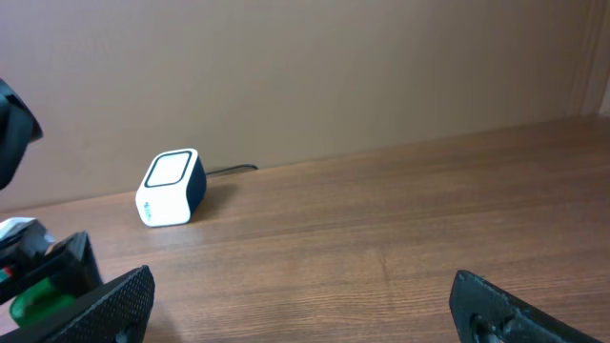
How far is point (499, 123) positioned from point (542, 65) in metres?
0.12

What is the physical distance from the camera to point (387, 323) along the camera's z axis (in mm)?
278

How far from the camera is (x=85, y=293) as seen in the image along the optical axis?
22.7 centimetres

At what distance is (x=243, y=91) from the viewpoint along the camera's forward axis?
0.58 metres

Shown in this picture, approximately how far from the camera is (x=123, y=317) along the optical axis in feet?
0.26

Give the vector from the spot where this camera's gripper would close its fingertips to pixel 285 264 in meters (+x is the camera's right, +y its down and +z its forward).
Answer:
(-0.020, 0.079, 0.279)

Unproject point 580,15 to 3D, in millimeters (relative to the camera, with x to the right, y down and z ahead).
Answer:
(465, -258, 513)

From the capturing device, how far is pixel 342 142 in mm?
621

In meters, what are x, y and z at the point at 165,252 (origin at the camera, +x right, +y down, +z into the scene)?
(-0.196, 0.119, 0.442)

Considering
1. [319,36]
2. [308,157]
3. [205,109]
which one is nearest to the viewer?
[319,36]

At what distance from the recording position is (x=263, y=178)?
0.60m

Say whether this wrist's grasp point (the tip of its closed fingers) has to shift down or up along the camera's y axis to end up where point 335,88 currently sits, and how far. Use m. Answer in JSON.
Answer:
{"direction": "up", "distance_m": 0.187}

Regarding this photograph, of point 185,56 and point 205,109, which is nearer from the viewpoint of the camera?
point 185,56

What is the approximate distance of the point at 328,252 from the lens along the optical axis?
379mm

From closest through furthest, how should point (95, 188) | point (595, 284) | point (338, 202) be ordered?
point (595, 284)
point (338, 202)
point (95, 188)

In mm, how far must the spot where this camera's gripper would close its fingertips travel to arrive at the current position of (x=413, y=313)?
234

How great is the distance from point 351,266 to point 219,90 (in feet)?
1.32

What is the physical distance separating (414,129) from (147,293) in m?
0.59

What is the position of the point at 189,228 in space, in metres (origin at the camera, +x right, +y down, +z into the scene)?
(-0.180, 0.092, 0.491)

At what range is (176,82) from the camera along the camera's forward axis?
1.874 feet

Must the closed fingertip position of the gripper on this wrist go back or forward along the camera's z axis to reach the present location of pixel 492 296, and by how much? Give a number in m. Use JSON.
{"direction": "back", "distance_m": 0.020}

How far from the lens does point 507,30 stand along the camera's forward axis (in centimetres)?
52.4

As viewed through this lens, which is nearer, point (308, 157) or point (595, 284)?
point (595, 284)

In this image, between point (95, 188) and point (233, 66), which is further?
point (95, 188)

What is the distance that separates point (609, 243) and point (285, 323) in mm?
336

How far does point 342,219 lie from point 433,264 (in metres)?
0.14
